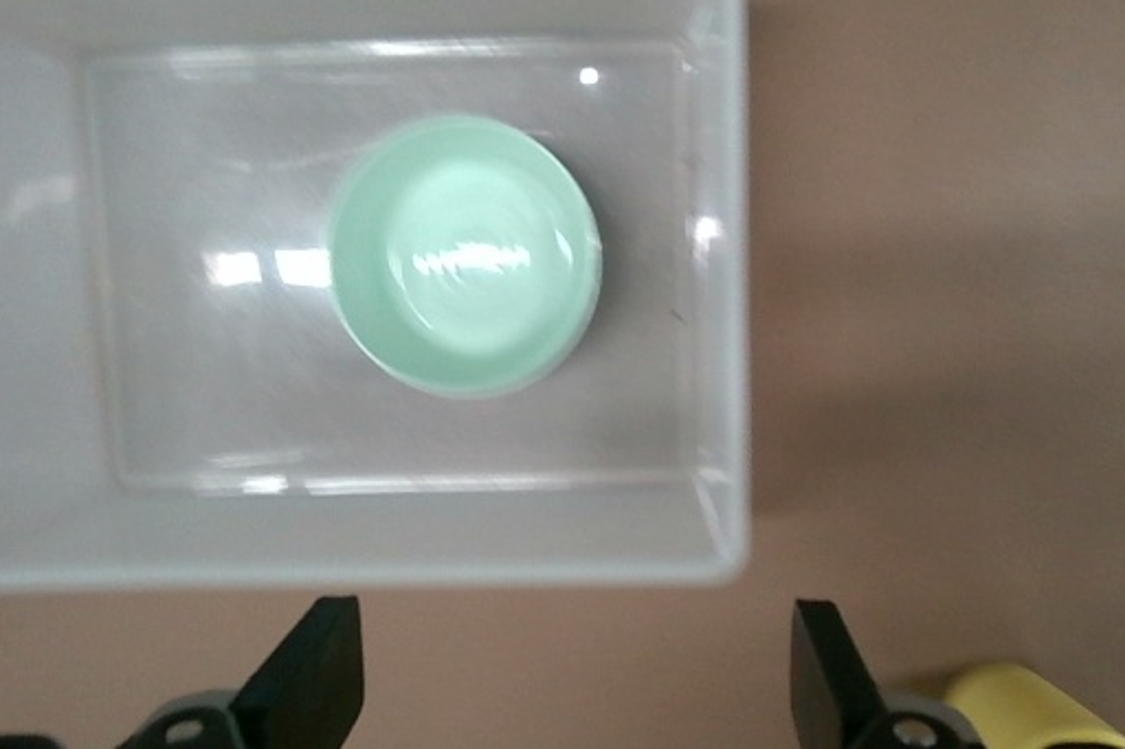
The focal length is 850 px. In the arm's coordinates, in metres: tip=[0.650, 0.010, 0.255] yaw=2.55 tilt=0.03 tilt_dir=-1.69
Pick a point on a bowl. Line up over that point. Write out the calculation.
Bowl: pixel (464, 253)
Spot straight below the gripper: (617, 432)
Error right in the picture ≈ -0.072 m
Error up in the picture ≈ 0.090 m
Picture right, in the arm's axes = (cos(yaw), sin(yaw)) = (cos(2.55), sin(2.55)) = (-0.830, 0.558)
Picture up, in the arm's axes = (-sin(yaw), cos(yaw)) = (-0.558, -0.830)
Move = error right × picture right + error up × picture up = -0.072 × (-0.830, 0.558) + 0.090 × (-0.558, -0.830) = (0.010, -0.115) m
Goal = tip + move = (0.650, 0.010) + (0.010, -0.115) = (0.660, -0.105) m
Length of the move = √(0.010² + (-0.115)²) = 0.115 m
Lined up to begin with (within 0.02 m)? 0.115 ≥ 0.02, so no
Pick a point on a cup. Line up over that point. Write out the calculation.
Cup: pixel (1018, 699)
Spot straight below the gripper: (617, 432)
Error right in the picture ≈ 0.185 m
Error up in the picture ≈ -0.124 m
Picture right, in the arm's axes = (cos(yaw), sin(yaw)) = (cos(2.55), sin(2.55)) = (-0.830, 0.558)
Picture up, in the arm's axes = (-sin(yaw), cos(yaw)) = (-0.558, -0.830)
Move = error right × picture right + error up × picture up = 0.185 × (-0.830, 0.558) + (-0.124) × (-0.558, -0.830) = (-0.084, 0.206) m
Goal = tip + move = (0.650, 0.010) + (-0.084, 0.206) = (0.566, 0.216) m
Length of the move = √((-0.084)² + 0.206²) = 0.222 m
Lined up to begin with (within 0.02 m)? 0.222 ≥ 0.02, so no
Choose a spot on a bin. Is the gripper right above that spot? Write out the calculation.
Bin: pixel (721, 242)
Spot straight below the gripper: (617, 432)
Error right in the picture ≈ 0.045 m
Error up in the picture ≈ 0.088 m
Picture right, in the arm's axes = (cos(yaw), sin(yaw)) = (cos(2.55), sin(2.55)) = (-0.830, 0.558)
Picture up, in the arm's axes = (-sin(yaw), cos(yaw)) = (-0.558, -0.830)
Move = error right × picture right + error up × picture up = 0.045 × (-0.830, 0.558) + 0.088 × (-0.558, -0.830) = (-0.086, -0.048) m
Goal = tip + move = (0.650, 0.010) + (-0.086, -0.048) = (0.564, -0.038) m
Length of the move = √((-0.086)² + (-0.048)²) = 0.098 m
Lined up (within 0.02 m)? 0.098 ≥ 0.02, so no
